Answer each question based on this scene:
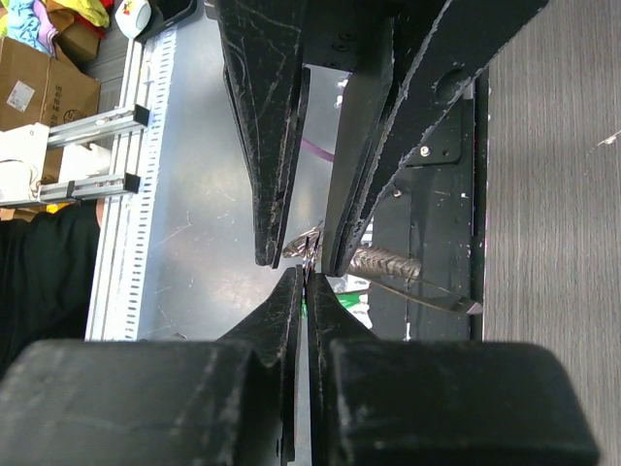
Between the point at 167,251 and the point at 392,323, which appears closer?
the point at 392,323

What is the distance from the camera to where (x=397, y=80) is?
0.304ft

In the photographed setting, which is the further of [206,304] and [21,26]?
[21,26]

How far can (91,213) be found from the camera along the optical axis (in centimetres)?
73.7

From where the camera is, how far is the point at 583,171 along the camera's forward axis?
1.105ft

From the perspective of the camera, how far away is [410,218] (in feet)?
1.31

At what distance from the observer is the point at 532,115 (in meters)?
0.36

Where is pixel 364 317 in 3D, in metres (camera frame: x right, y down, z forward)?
(0.056, 0.092, 0.408)

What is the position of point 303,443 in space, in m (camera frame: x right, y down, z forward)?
(-0.010, 0.234, 0.420)

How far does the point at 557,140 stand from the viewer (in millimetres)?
350

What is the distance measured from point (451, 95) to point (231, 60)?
0.174 ft

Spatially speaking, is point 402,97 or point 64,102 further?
point 64,102

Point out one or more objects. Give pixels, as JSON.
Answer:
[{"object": "keyring", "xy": [310, 254]}]

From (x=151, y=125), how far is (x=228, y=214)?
23.8 centimetres

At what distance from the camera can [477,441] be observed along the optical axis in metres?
0.03

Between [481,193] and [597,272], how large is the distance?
11.8cm

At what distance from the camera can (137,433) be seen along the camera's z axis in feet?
0.10

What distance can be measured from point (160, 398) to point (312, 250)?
136 millimetres
